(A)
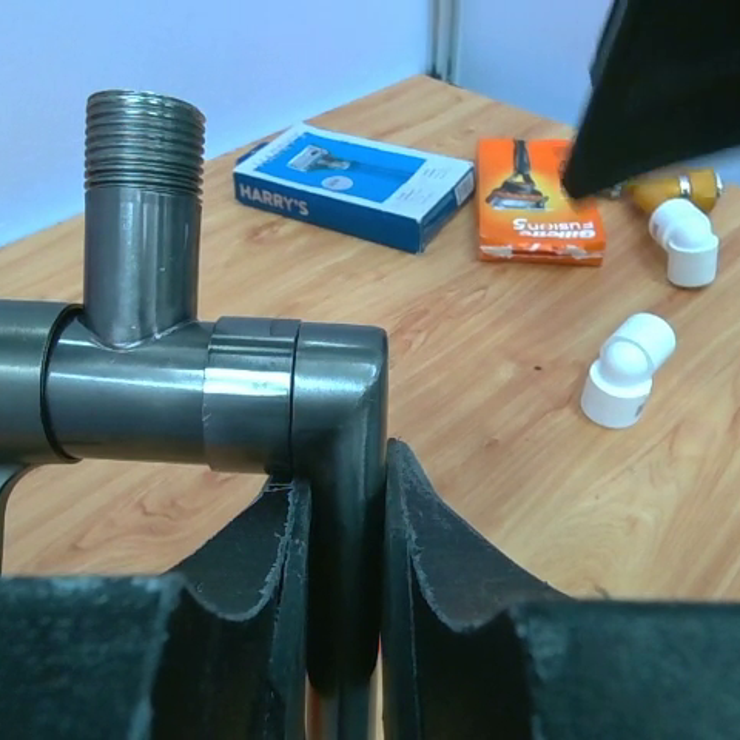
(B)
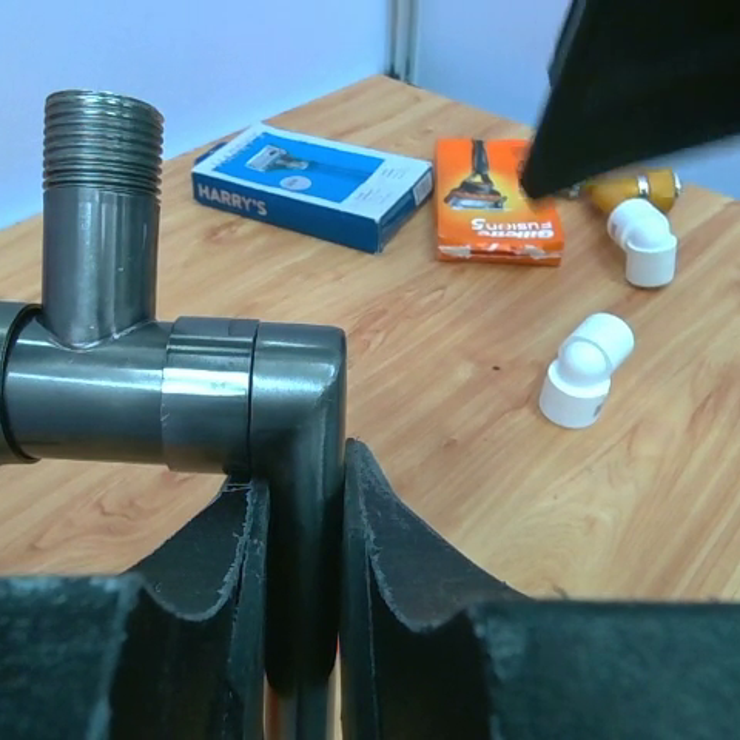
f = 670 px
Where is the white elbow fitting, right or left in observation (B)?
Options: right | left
right
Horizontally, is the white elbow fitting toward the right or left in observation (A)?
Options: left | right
right
